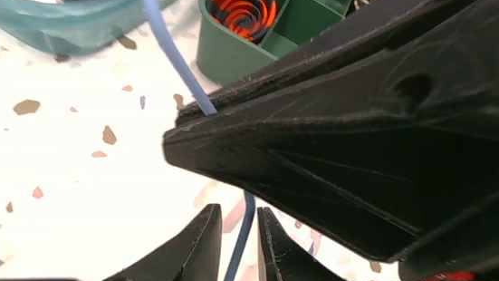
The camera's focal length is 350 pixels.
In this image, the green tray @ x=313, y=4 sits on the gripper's right.
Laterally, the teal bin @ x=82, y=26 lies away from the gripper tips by 4.8 inches left.
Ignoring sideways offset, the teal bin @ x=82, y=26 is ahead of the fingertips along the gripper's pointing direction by 6.6 inches.
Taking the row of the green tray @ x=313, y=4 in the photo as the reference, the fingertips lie below it.
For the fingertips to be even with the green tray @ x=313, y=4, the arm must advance 11.1 inches.
